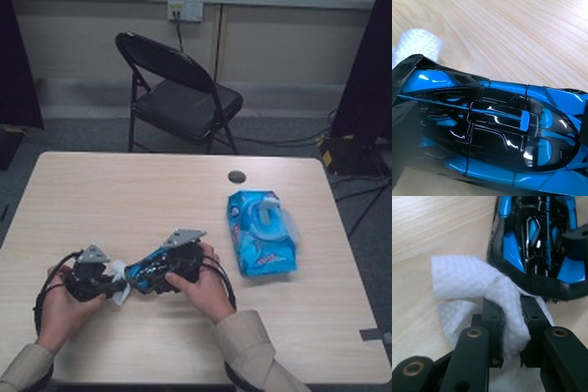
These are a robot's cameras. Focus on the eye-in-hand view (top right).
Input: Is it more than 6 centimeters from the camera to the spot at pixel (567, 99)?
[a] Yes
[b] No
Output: a
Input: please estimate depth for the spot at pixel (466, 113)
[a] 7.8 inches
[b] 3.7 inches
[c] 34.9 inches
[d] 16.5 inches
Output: b
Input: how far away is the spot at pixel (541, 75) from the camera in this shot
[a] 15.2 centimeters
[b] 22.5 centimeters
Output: a
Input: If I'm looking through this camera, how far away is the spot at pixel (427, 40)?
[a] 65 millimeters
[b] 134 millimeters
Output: b
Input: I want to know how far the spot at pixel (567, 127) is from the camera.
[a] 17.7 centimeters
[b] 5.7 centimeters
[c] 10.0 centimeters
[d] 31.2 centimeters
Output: c
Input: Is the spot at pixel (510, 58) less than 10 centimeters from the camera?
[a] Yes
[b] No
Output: b
